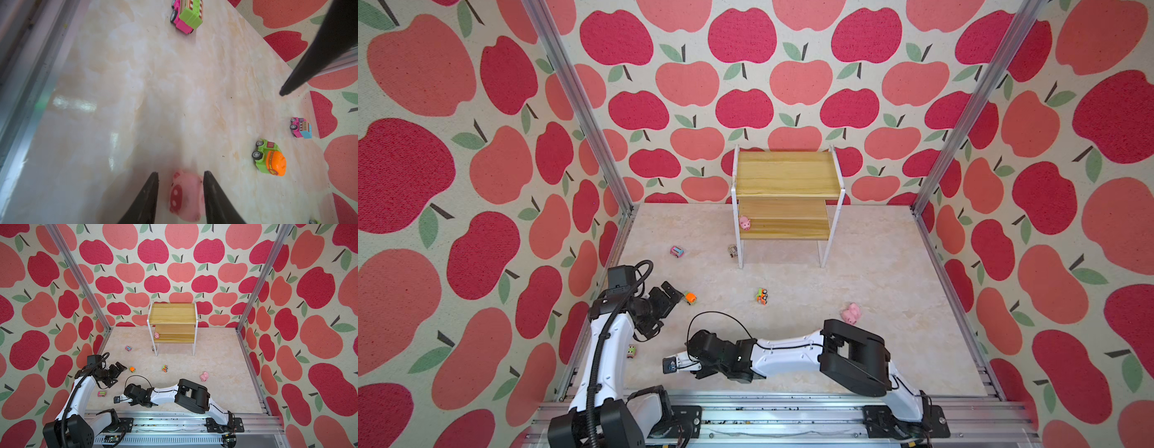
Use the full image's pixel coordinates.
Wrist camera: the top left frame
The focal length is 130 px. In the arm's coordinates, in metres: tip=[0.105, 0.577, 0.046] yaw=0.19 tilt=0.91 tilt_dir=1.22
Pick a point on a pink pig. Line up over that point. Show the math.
Pink pig: at (186, 195)
Spot straight below the gripper: (163, 171)
Error right in the image ≈ 0.007 m
Error up in the image ≈ -0.013 m
Image right, in the arm's axes = (cos(yaw), sin(yaw)) = (cos(0.19), sin(0.19)) = (0.982, 0.189)
Image up, in the arm's axes = (-sin(yaw), cos(yaw)) = (-0.189, 0.982)
Move = error right × image right + error up × image up = 0.007 × (0.982, 0.189) + (-0.013) × (-0.189, 0.982) = (0.009, -0.011) m
Target = tip + move = (0.105, 0.577) + (0.009, -0.011) = (0.114, 0.566) m
Distance to move = √(0.009² + (-0.011)²) = 0.014 m
Already lined up (within 0.02 m)? 0.014 < 0.02, so yes
